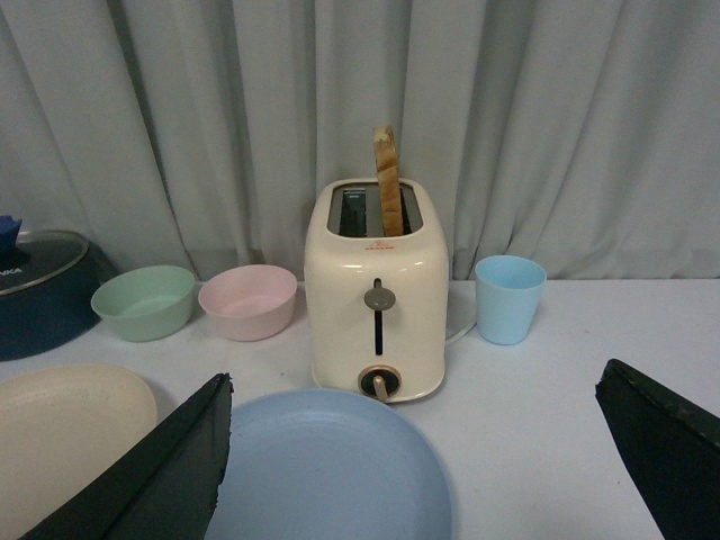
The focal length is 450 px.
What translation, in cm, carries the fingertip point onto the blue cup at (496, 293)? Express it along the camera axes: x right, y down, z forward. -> 13.6, -0.4, 37.4
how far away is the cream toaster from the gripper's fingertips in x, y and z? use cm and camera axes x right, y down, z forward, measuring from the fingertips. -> 0.4, -1.3, 25.2
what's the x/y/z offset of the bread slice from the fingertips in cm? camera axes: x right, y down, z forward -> 1.5, -13.1, 30.2
